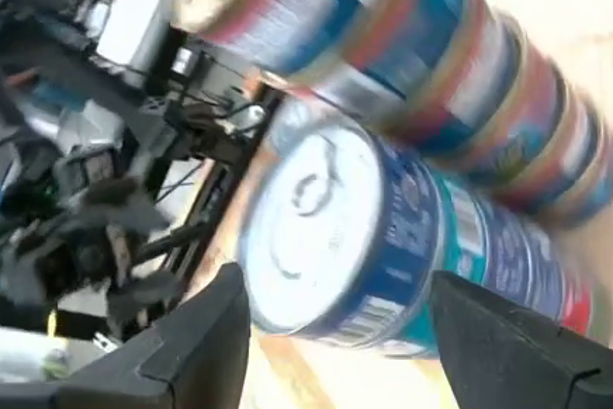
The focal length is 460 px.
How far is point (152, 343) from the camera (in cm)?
6.9
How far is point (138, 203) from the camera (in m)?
0.403
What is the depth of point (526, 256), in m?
0.192
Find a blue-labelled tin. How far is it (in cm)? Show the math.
Pixel: (339, 249)
Endpoints: (333, 343), (348, 121)
Apparent size = √((348 − 333)² + (343 − 121)²) = 223 px
True size ≈ 7.8 cm
Distance = focal length × true size / apparent size = 460 × 7.8 / 223 = 16.1 cm
